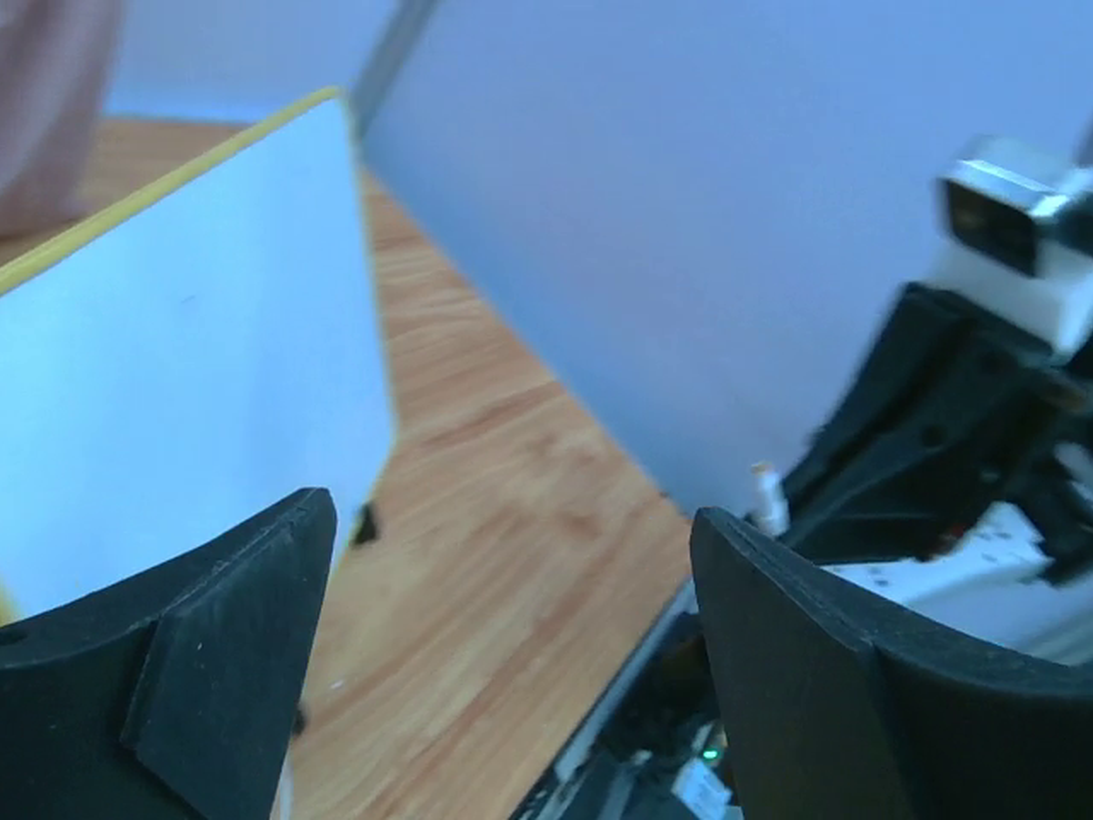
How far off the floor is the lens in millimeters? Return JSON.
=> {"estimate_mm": 428}
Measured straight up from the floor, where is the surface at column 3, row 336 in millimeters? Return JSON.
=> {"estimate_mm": 235}
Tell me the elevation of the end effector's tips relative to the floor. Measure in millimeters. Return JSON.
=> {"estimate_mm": 333}
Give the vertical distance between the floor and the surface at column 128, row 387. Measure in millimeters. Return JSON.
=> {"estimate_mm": 202}
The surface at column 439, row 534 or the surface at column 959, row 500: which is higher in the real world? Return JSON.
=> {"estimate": "surface at column 959, row 500"}
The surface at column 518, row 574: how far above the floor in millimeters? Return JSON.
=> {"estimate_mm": 0}
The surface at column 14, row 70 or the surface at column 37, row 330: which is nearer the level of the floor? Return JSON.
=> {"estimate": "surface at column 14, row 70"}
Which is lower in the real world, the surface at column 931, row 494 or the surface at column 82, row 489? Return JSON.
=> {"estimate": "surface at column 82, row 489"}
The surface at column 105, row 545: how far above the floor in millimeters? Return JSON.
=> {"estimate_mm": 166}
